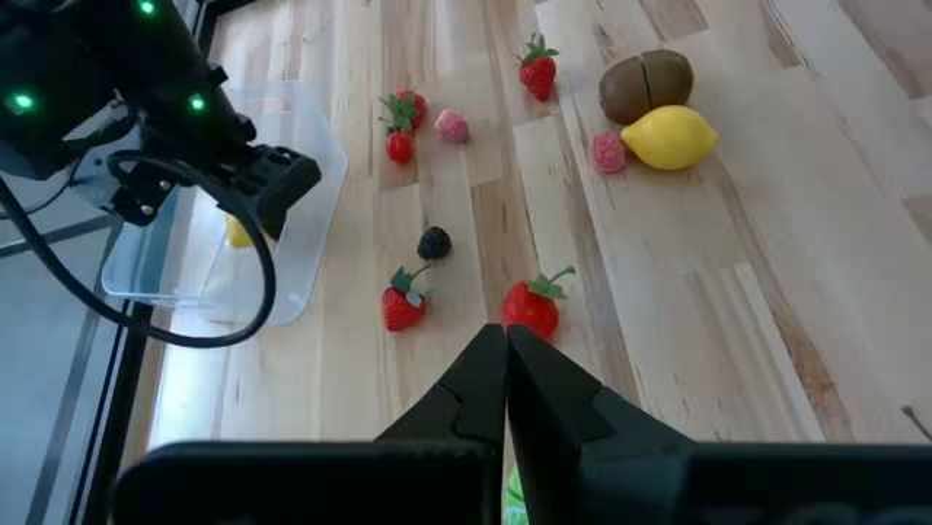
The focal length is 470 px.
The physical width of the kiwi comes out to four centimetres.
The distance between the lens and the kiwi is thirty-three centimetres.
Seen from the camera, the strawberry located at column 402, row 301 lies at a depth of thirty-four centimetres.
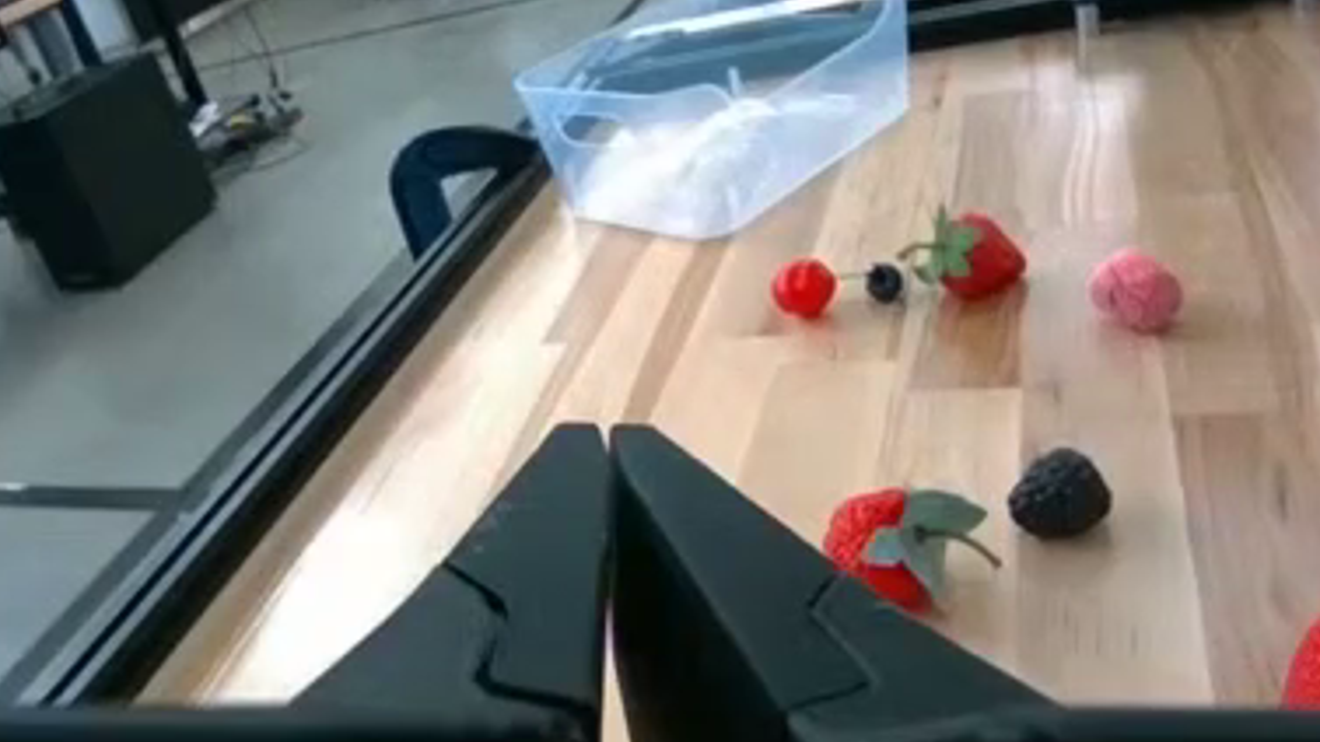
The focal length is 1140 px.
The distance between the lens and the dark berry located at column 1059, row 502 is thirty-one centimetres.
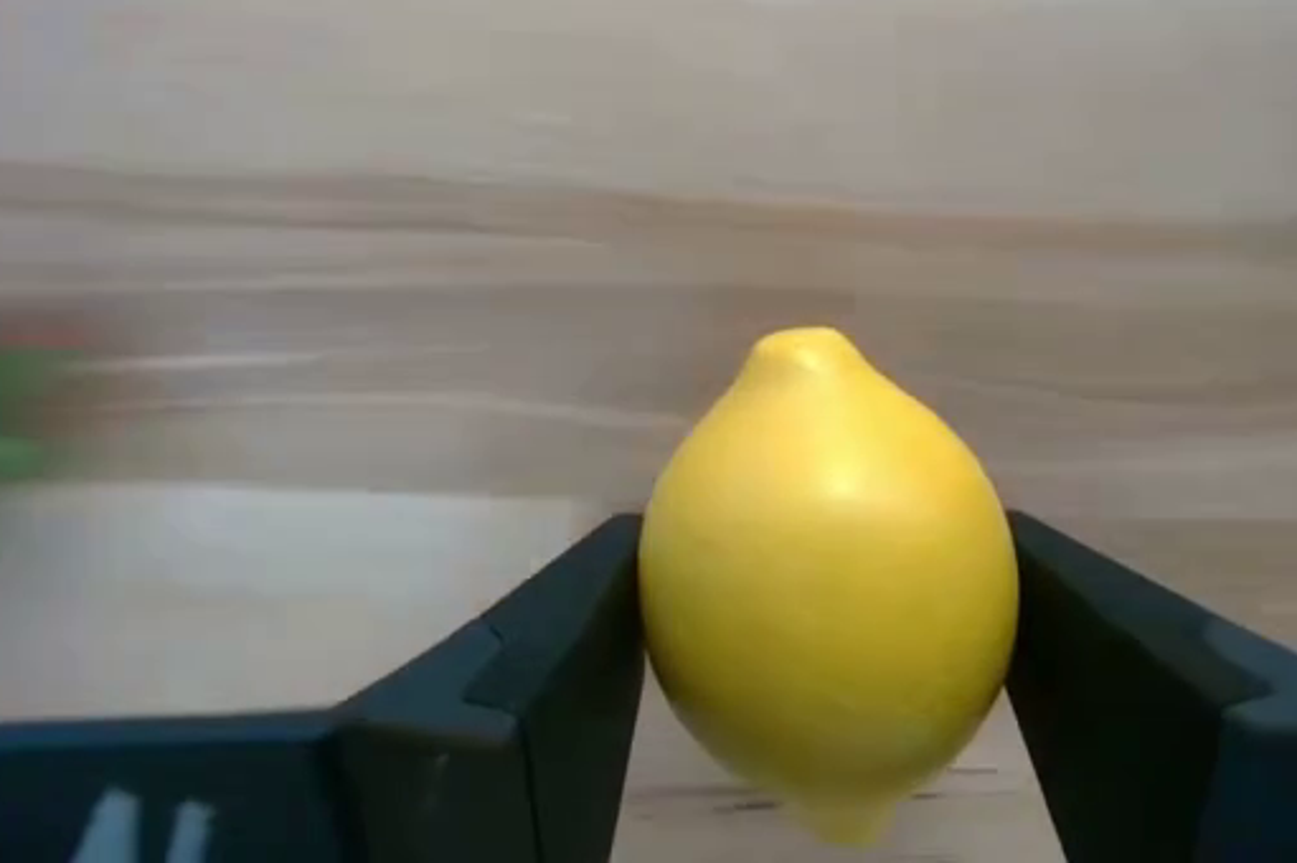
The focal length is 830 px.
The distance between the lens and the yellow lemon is eight centimetres.
